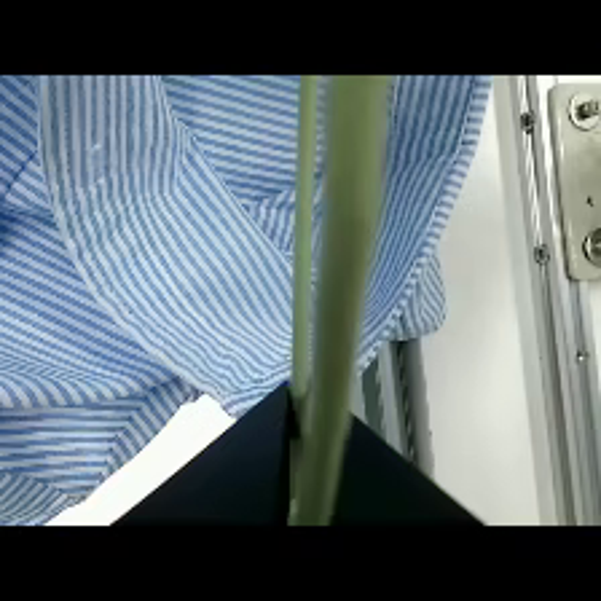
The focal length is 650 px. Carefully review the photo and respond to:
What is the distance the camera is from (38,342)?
0.694ft

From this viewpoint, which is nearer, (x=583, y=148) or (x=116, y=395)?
(x=116, y=395)

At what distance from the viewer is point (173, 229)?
0.228 m

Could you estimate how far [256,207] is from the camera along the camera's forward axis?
0.243 meters

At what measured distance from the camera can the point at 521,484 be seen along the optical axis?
1.087 feet

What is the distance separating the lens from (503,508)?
32.7 cm

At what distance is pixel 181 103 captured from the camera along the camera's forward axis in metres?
0.222

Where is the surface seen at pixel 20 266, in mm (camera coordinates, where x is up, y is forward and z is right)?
(14, 212, -85)

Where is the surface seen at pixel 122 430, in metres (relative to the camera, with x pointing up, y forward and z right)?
(-0.044, 0.236, -0.058)

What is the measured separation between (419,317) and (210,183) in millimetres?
112

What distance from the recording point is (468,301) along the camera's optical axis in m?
0.317

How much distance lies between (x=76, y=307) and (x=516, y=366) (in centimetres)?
22.2

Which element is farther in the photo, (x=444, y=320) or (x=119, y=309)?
(x=444, y=320)

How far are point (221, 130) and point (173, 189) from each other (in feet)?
0.091

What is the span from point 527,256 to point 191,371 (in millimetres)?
191

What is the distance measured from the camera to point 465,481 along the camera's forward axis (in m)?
0.318

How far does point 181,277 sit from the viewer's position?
9.08 inches

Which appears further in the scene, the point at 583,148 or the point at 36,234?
the point at 583,148

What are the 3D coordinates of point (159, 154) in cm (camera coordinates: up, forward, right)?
(5.3, 21.6, -4.0)

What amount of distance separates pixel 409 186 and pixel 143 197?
0.096 meters

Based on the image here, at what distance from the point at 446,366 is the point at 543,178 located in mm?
105
